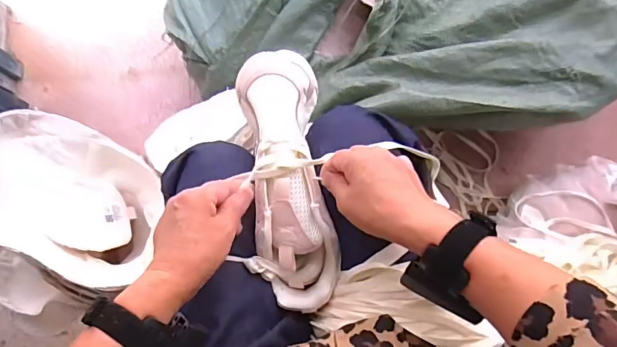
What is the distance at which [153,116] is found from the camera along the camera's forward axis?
95.9 centimetres

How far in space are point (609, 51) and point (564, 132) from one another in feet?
0.852

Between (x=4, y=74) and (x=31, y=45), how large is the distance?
98mm

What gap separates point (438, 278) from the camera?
0.323 metres

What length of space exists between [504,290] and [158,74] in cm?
86.8

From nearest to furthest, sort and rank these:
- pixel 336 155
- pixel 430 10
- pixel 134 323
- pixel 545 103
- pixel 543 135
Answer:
pixel 134 323 < pixel 336 155 < pixel 545 103 < pixel 430 10 < pixel 543 135

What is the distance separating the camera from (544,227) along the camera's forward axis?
72.2cm

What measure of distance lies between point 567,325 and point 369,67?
0.535 metres

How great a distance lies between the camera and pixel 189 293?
339 mm

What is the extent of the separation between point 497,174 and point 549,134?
0.489 ft

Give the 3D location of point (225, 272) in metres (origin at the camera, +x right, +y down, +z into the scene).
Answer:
(-0.082, 0.098, 0.432)

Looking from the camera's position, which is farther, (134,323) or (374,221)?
(374,221)

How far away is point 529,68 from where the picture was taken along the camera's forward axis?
26.59 inches

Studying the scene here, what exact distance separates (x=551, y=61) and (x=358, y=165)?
0.452 meters

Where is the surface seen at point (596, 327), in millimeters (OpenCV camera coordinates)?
(156, 85, 245)

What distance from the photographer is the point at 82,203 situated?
51.1 cm

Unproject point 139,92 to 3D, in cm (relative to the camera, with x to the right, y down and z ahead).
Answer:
(-36.2, -16.9, 96.2)

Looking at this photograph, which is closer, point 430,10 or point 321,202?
point 321,202

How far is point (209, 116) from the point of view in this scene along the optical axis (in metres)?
0.759

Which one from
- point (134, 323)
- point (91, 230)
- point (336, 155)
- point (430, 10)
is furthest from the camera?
point (430, 10)

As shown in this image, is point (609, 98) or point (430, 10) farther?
point (430, 10)

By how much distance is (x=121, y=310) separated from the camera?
0.996 feet

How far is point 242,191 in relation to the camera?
0.411m
